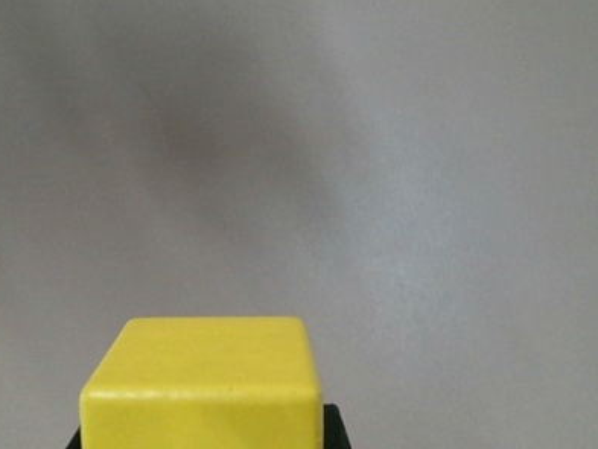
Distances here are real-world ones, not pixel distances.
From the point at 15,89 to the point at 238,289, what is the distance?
0.658ft

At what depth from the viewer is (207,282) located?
39.5cm

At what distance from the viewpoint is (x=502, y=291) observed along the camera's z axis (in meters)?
0.393

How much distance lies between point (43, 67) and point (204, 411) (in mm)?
327

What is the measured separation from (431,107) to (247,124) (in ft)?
0.383

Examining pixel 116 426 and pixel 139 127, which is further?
pixel 139 127

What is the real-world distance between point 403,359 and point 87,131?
10.25 inches

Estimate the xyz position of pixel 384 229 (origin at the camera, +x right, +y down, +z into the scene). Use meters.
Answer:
(0.054, 0.003, 0.388)

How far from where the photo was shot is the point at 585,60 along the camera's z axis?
1.218 ft

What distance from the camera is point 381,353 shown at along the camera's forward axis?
0.400 m

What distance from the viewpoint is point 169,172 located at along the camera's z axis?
0.385 m

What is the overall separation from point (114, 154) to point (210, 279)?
10.5cm

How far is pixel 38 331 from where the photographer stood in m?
0.401

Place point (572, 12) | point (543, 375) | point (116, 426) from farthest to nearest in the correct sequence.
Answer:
point (543, 375), point (572, 12), point (116, 426)

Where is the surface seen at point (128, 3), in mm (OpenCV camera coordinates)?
(-110, -142, 370)

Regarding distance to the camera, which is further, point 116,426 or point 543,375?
point 543,375

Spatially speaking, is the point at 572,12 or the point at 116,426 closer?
the point at 116,426

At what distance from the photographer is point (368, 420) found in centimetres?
40.7

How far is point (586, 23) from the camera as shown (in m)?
0.368

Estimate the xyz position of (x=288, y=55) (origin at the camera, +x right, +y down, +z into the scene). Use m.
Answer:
(-0.007, -0.107, 0.374)

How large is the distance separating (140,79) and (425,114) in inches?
7.25

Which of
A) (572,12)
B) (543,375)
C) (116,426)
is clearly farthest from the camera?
(543,375)

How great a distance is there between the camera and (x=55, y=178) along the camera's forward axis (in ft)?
1.266
